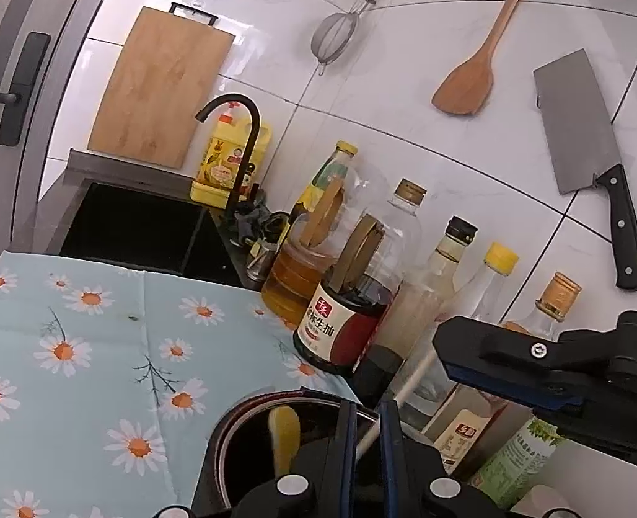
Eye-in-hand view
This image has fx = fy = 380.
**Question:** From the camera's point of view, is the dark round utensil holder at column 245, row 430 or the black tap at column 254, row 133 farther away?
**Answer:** The black tap, I'd say.

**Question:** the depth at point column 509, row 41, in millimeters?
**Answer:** About 443 mm.

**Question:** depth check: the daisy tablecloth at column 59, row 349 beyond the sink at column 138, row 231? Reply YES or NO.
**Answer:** NO

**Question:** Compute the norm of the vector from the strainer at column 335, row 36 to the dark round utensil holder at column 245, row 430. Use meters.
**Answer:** approx 0.883 m

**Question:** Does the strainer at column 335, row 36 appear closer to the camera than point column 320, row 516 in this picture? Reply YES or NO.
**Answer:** NO

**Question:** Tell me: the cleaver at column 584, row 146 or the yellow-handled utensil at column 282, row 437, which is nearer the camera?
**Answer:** The yellow-handled utensil is closer to the camera.

